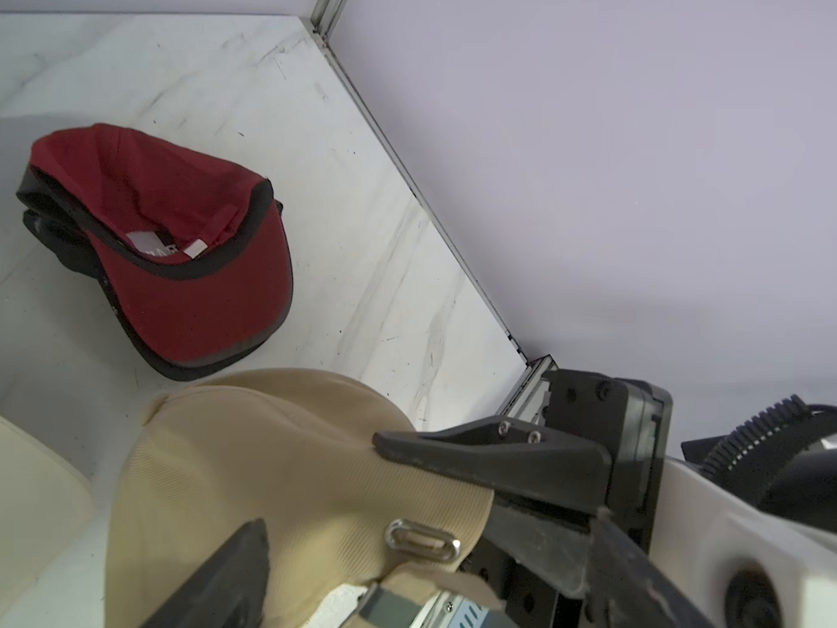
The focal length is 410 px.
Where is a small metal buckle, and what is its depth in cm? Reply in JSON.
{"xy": [412, 538], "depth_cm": 13.5}
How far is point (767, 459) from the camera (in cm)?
17.4
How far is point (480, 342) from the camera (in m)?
0.707
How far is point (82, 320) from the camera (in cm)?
38.5
